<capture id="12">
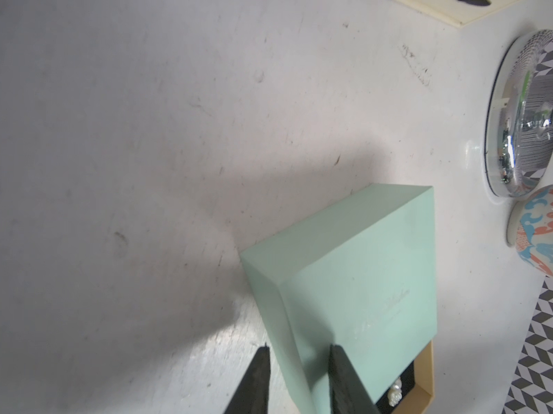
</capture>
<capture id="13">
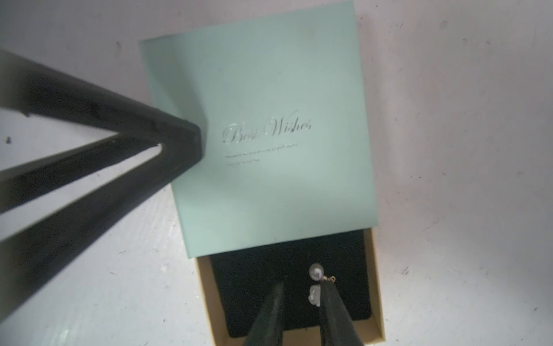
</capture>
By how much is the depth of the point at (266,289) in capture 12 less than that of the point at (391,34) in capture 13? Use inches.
1.1
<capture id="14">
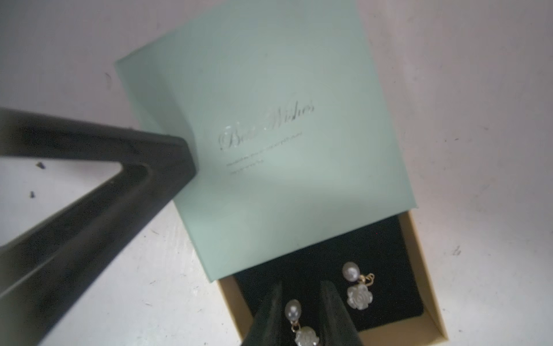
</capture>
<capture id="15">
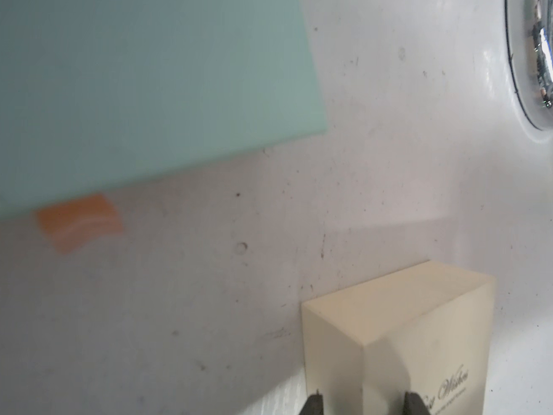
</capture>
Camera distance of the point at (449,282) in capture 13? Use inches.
5.1
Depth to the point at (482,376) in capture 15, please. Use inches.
4.1
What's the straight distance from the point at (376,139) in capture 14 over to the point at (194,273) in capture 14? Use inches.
5.2
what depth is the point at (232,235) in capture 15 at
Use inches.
3.4
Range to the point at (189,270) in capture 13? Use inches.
5.2
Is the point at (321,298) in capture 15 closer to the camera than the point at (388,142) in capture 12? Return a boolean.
True
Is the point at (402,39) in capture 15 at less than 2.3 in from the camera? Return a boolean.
False
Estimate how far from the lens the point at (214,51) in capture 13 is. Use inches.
3.4
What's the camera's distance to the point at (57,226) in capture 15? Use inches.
2.8
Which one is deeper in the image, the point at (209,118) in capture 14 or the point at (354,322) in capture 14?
point at (354,322) in capture 14
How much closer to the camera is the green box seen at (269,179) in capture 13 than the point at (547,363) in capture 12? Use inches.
15.1
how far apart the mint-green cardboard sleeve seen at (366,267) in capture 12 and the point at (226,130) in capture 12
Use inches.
3.1
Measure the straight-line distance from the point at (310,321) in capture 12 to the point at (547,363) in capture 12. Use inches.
28.7
